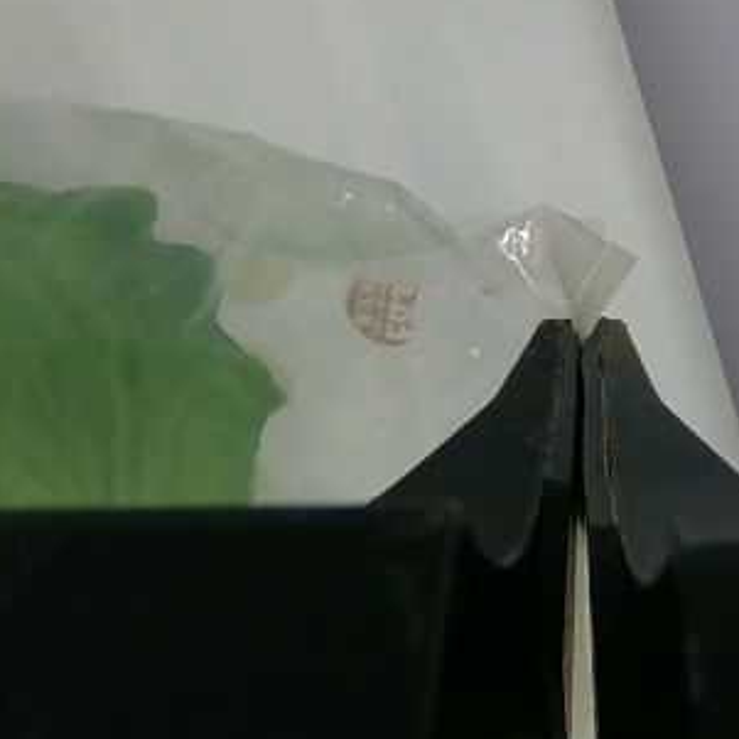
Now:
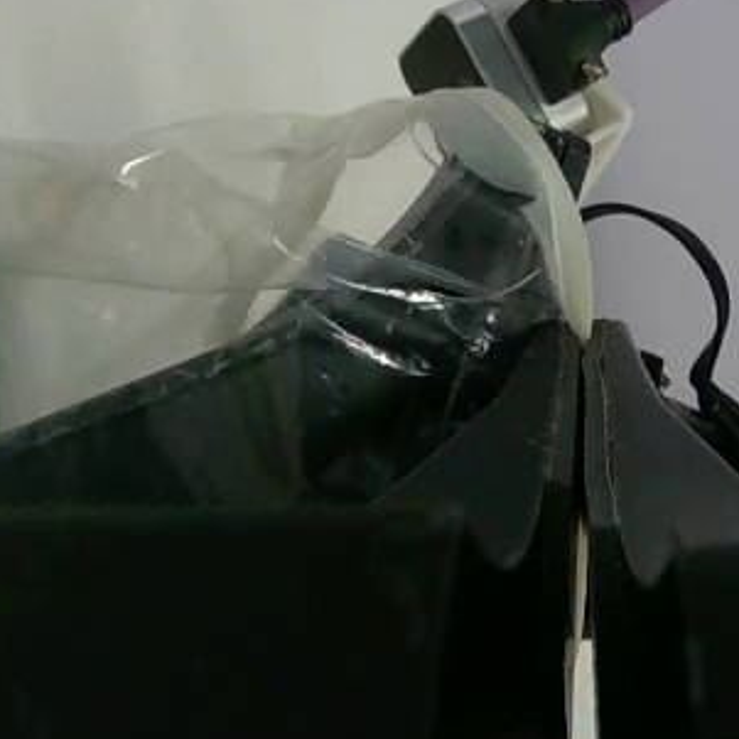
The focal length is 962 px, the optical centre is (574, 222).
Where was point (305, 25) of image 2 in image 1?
[367, 5]
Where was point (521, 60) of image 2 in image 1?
moved
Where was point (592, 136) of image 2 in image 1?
moved
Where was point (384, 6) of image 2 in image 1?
out of view
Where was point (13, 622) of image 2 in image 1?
on the gripper
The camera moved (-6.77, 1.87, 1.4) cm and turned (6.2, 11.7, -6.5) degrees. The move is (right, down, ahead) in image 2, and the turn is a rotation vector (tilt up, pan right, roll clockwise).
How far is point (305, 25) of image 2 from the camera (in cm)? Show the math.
Match in image 1: (367, 5)
Lens distortion: small
Corrected for the turn = (367, 5) rotated by (-6.2, -11.7, 6.5) degrees = (178, 68)
Shift in x = 178 - 305 = -127 px
Pixels from centre = 178 - 574 = -396 px
Depth = (focal length · move right - pixels from centre · move ahead) / shift = (962 · (-6.77) - (-396) · 1.4) / (-127) = (-6512.74 - (-554.4)) / (-127) = -5958.34 / (-127) = 46.9 cm
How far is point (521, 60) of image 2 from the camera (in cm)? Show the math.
Match in image 1: it moved, so can't triangulate
Depth ≈ 22.2 cm
